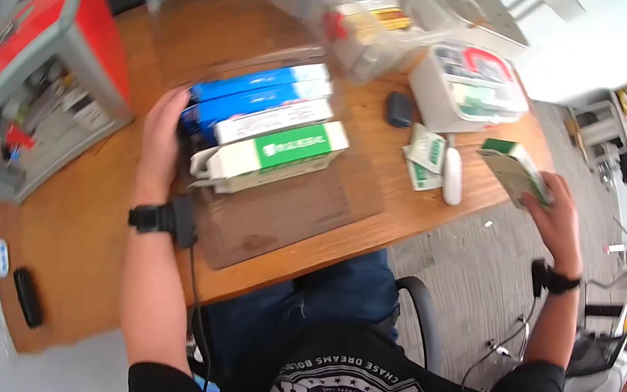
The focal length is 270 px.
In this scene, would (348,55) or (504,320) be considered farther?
(504,320)

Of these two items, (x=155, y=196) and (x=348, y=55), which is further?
(x=348, y=55)

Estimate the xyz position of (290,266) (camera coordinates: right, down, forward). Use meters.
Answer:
(-0.034, 0.103, 0.379)

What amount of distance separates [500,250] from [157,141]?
6.053ft

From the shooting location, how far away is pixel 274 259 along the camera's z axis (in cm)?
37.0

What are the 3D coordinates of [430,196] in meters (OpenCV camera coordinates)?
(0.214, 0.000, 0.453)

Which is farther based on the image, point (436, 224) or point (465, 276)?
point (465, 276)

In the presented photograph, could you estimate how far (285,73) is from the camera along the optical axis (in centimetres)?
31.0

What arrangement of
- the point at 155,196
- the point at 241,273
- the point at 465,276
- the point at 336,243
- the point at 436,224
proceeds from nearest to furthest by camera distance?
1. the point at 155,196
2. the point at 241,273
3. the point at 336,243
4. the point at 436,224
5. the point at 465,276

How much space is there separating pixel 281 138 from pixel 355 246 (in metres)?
0.21

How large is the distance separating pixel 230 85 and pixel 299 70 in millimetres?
89

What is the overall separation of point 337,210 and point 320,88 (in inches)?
7.29

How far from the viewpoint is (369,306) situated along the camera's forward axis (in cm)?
48.7

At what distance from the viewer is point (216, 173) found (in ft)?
0.93

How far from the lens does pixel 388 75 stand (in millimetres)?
476

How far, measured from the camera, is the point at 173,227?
0.31m

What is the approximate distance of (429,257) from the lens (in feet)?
4.12

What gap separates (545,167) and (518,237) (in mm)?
1175

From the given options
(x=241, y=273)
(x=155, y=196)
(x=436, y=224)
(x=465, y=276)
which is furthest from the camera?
(x=465, y=276)

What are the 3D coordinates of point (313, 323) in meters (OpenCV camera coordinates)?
(-0.003, 0.227, 0.434)

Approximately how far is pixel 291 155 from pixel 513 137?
63.4cm

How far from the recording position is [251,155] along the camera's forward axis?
0.935 feet

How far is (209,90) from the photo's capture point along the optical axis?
0.28 meters
